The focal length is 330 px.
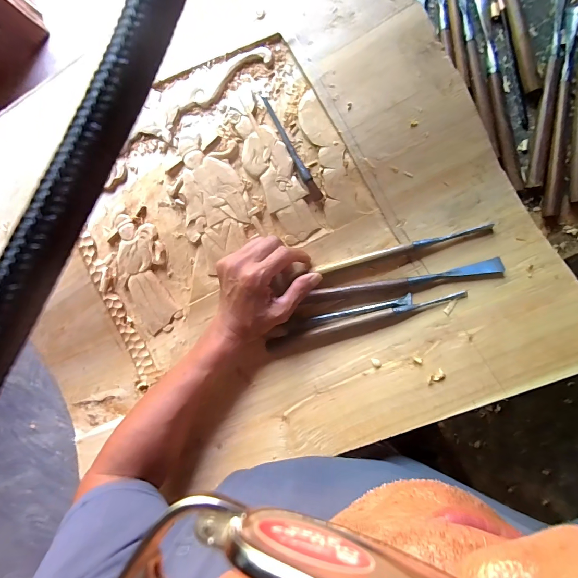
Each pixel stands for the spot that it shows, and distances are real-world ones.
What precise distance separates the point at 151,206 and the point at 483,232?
1.424 ft

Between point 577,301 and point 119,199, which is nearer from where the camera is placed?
point 577,301

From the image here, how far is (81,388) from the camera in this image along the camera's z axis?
0.523 metres

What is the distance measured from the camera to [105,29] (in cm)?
134.2

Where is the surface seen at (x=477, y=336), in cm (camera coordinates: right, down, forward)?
(22.1, 5.7, 37.4)

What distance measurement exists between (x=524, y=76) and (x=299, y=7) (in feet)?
0.950

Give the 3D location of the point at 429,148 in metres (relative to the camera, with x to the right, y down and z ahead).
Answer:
(0.166, -0.166, 0.384)

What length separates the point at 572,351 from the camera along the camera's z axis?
339mm

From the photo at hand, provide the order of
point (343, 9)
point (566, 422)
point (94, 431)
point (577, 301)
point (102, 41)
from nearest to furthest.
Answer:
1. point (577, 301)
2. point (343, 9)
3. point (94, 431)
4. point (566, 422)
5. point (102, 41)

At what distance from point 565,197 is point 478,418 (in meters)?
0.679

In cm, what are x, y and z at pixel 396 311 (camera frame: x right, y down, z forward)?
(13.3, 2.8, 39.8)

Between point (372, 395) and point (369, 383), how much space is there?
0.048ft

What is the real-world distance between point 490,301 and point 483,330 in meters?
0.036

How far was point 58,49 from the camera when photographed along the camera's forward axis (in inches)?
48.51

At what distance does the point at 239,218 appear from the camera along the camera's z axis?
437mm

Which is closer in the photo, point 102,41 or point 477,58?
point 477,58

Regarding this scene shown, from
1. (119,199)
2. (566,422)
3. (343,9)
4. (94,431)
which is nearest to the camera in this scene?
(343,9)

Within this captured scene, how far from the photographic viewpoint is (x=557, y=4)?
402mm

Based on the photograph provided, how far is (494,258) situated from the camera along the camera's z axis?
1.255 feet

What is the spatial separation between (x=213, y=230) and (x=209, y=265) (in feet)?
0.157

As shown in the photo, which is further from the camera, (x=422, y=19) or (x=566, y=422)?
(x=566, y=422)

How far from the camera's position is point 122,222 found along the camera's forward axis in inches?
18.31

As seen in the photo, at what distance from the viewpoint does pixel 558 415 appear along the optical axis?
0.815m
